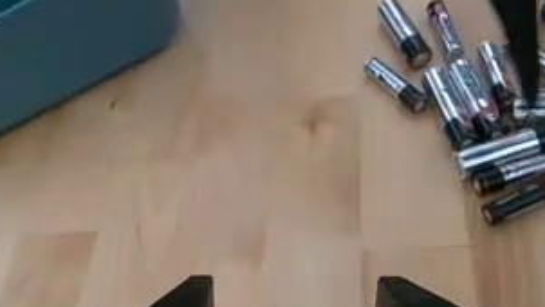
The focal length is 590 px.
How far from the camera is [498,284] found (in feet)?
0.811

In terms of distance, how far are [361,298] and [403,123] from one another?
10.1cm

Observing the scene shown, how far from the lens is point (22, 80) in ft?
1.146

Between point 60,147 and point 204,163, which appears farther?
point 60,147

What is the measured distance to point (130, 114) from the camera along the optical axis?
361mm

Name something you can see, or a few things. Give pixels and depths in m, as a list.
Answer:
- batteries (500, 98): 0.294 m

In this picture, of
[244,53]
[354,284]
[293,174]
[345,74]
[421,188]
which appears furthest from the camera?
[244,53]

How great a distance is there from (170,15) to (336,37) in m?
0.106

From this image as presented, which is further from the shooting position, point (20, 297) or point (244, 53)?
point (244, 53)

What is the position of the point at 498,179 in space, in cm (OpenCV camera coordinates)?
(10.3, 1.2, 26.9)

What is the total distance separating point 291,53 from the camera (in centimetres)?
36.4

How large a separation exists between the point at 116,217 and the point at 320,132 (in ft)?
0.394

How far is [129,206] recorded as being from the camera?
317 millimetres

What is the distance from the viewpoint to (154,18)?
367 millimetres

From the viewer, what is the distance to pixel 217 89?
35.8 centimetres

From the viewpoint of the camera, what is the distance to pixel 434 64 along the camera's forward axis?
1.086 feet

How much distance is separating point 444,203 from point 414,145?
3.8 centimetres

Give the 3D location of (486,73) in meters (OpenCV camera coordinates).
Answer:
(0.110, -0.041, 0.310)
